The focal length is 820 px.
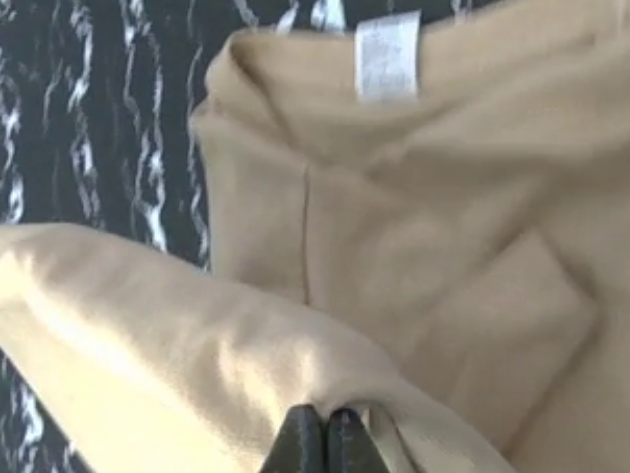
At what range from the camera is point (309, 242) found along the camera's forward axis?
1.130 ft

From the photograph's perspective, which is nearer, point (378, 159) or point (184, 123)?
point (378, 159)

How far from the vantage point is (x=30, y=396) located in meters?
0.56

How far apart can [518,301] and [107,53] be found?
0.28m

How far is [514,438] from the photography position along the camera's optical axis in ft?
0.94

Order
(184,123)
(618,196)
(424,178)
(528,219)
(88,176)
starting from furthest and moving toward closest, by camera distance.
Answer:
(88,176) → (184,123) → (424,178) → (528,219) → (618,196)

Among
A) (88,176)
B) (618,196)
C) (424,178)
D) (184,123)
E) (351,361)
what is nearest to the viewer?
(351,361)

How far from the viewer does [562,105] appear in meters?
0.27

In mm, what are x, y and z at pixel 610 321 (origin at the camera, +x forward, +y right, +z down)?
(268, 98, 29)

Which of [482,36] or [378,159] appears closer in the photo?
[482,36]

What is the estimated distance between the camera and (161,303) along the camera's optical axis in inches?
7.52

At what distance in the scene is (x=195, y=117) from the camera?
38.6 centimetres

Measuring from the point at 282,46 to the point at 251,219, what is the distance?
7.6cm

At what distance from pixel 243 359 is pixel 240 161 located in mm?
214

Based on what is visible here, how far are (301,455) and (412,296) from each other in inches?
8.07

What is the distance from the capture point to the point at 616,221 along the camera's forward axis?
26.5cm

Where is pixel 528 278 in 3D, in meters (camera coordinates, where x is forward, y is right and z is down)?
(0.282, 0.074, 0.015)

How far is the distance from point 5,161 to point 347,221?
31.0 centimetres

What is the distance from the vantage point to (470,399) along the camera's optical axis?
29.2 centimetres

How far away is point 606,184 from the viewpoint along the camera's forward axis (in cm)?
26.6

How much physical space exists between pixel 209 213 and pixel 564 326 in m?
0.18

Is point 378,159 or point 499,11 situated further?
point 378,159

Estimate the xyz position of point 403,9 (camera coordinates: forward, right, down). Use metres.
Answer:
(0.324, 0.034, -0.087)
